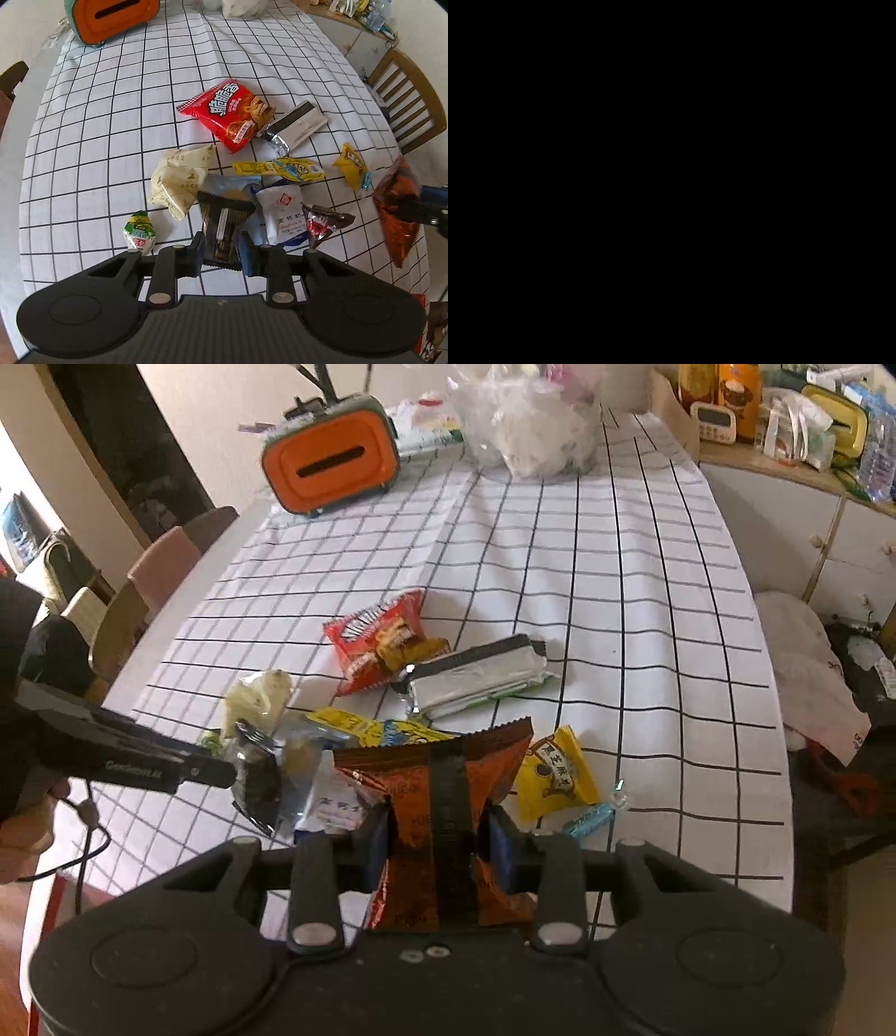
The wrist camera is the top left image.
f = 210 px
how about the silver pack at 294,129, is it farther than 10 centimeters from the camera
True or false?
True.
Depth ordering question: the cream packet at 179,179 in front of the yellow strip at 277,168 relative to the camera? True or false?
True.
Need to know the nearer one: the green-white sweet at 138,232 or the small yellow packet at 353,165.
The green-white sweet.
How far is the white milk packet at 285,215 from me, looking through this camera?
Approximately 22.3 centimeters.
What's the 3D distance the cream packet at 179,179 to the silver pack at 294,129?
Approximately 17.0 centimeters.
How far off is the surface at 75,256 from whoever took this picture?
Approximately 19.9 centimeters.
